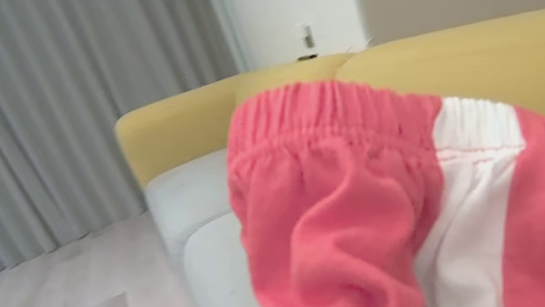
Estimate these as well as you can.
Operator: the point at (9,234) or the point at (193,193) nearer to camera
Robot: the point at (193,193)
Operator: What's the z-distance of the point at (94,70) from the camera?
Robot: 3.33 m
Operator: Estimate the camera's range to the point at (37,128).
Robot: 3.24 m
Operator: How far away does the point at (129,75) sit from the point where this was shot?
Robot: 3.39 m
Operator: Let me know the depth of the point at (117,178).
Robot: 3.40 m
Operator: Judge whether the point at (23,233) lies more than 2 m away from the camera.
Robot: yep
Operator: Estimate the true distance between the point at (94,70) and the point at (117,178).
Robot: 0.69 m
